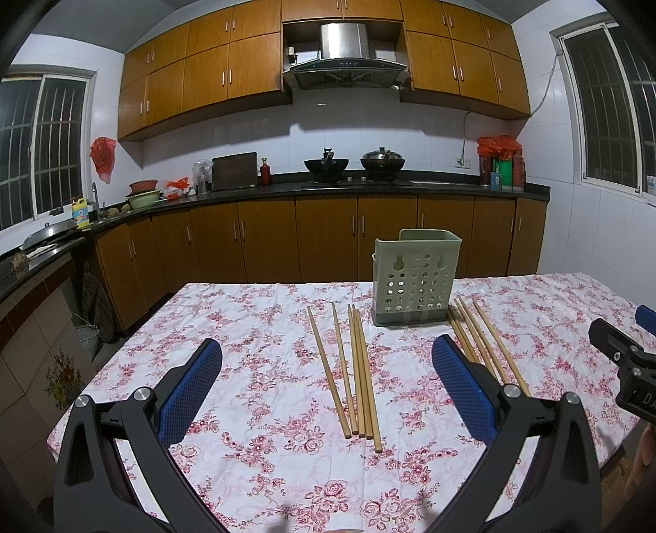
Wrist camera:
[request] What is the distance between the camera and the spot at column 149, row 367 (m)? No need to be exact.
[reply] Close to 0.29 m.
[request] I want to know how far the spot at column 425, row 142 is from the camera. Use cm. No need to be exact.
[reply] Its depth is about 183 cm.
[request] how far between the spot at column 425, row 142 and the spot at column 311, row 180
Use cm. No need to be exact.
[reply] Looks like 102 cm.
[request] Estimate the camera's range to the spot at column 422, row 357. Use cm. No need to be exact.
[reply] The camera is 32 cm from the spot at column 422, row 357.
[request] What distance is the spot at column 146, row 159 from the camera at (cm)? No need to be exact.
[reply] 193 cm, roughly.
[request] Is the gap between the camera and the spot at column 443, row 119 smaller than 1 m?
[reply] No
